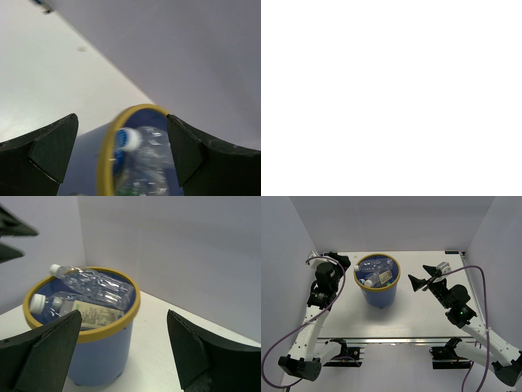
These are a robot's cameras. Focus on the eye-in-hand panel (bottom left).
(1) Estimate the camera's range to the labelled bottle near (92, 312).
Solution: 35cm, roughly.
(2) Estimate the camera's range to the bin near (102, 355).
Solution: 35cm, roughly.
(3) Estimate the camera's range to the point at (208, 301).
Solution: 64cm, roughly.
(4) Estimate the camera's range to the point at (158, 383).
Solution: 47cm, roughly.
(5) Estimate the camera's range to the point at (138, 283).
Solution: 83cm, roughly.
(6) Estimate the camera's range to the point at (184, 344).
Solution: 10cm, roughly.
